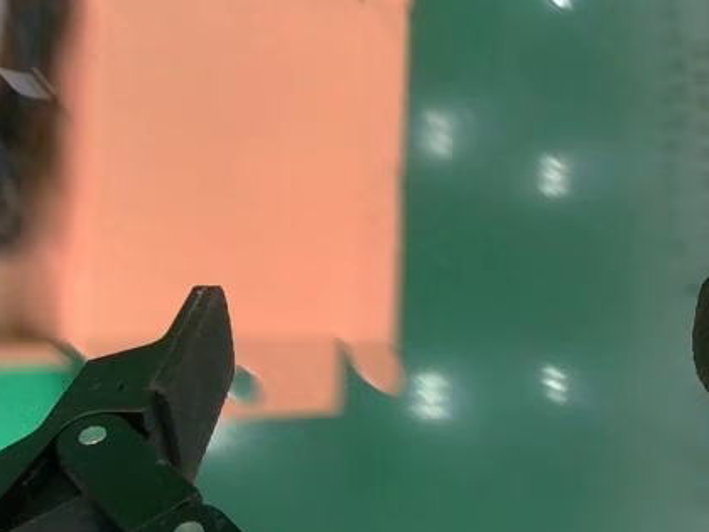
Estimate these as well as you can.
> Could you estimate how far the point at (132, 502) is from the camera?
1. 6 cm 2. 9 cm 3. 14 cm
2
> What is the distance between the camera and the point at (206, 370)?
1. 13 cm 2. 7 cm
1
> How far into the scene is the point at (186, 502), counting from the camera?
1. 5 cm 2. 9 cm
2
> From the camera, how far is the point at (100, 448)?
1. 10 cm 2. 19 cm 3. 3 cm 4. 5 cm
1
